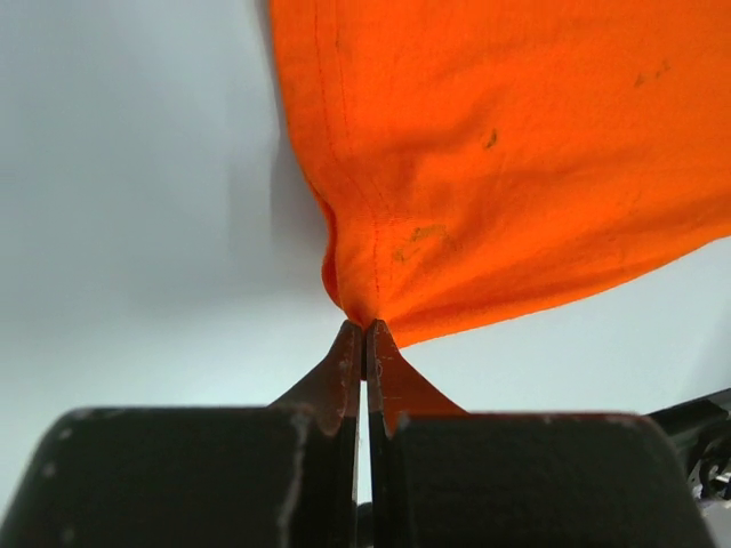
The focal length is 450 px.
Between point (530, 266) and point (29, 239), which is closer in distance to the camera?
point (29, 239)

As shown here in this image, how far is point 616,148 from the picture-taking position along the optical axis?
0.192 metres

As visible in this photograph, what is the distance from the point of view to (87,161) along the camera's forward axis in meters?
0.119

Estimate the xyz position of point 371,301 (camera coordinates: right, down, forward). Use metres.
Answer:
(0.002, 0.011, 0.160)

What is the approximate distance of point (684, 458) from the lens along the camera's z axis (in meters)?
0.381

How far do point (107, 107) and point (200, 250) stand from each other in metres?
0.047

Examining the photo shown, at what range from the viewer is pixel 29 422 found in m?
0.145

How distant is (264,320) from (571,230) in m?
0.140

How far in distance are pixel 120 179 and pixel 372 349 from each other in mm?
84

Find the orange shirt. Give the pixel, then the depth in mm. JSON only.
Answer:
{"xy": [514, 148], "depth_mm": 174}

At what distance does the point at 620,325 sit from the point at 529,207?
12.6cm

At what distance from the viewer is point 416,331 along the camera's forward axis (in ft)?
0.630

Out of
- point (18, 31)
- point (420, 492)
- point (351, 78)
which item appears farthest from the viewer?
point (351, 78)

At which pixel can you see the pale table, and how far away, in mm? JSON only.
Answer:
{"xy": [126, 206], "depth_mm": 127}

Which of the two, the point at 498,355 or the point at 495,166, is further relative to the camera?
the point at 498,355

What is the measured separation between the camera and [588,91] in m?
0.176

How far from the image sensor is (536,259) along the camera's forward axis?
0.203 meters

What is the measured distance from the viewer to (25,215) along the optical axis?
0.119 meters

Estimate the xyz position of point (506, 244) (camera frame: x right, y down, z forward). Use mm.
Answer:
(59, -11, 188)
